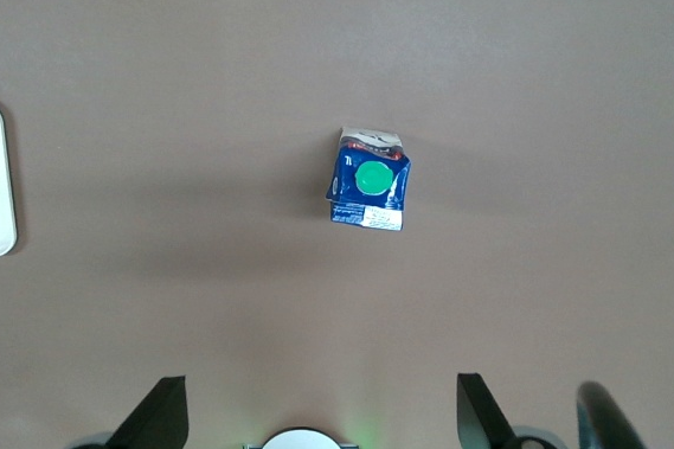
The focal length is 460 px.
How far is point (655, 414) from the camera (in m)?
0.750
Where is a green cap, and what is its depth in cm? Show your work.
Position in the image: (374, 177)
Opposite edges: (355, 178), (393, 178)
Apparent span = 393 - 355 = 38 px
Real span: about 3.6 cm
Distance = focal length * real span / apparent span = 460 * 3.6 / 38 = 43.6 cm
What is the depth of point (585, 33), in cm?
59.9
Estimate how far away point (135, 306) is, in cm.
67.6
